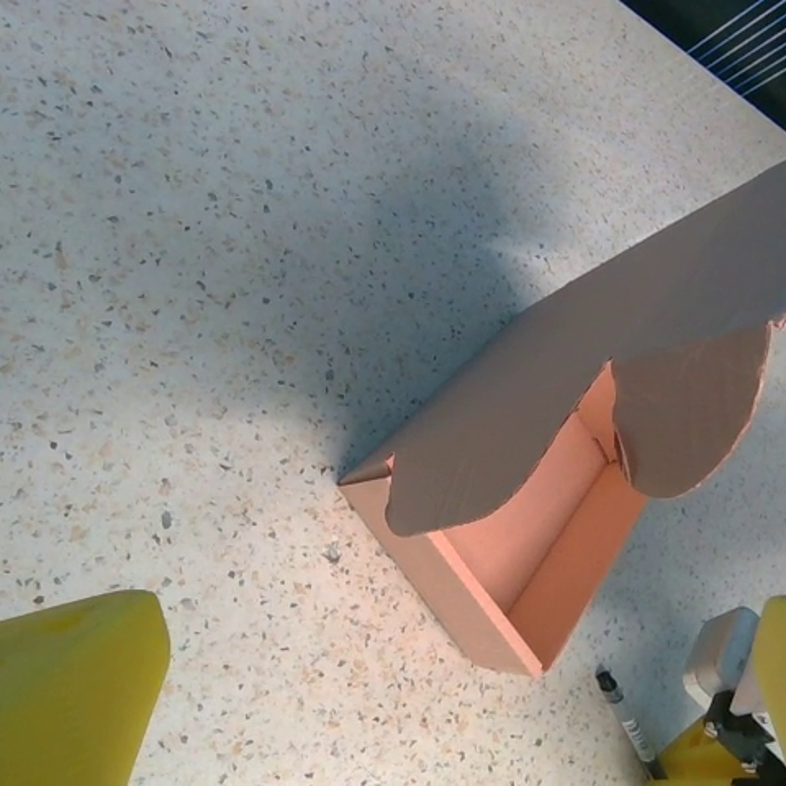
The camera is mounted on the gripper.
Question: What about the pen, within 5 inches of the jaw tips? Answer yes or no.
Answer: No

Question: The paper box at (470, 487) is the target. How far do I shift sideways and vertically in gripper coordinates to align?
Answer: Right 0.1 inches and down 1.1 inches

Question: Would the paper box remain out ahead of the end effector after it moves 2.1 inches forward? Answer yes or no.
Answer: Yes

